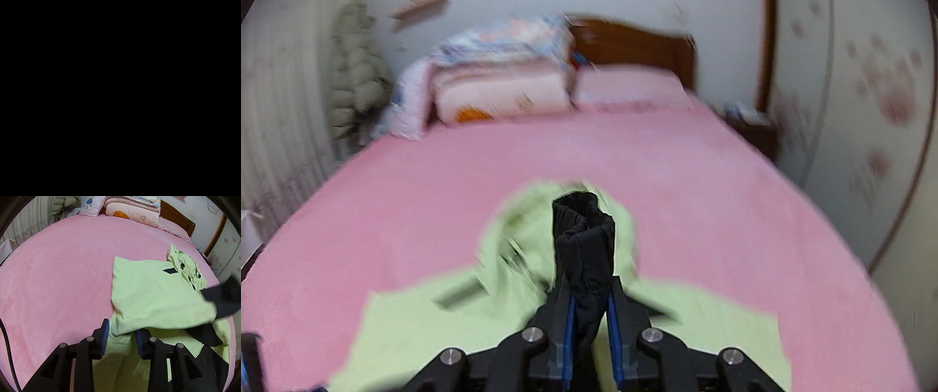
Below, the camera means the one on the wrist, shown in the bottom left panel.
Of the point at column 148, row 250 and the point at column 93, row 296, the more distant from the viewpoint is the point at column 148, row 250.
The camera's distance to the pink bed seen at column 60, row 271 comes out to 18.8 cm.
From the camera's viewpoint, the closer of the point at column 43, row 292 and the point at column 122, row 354 is the point at column 122, row 354.
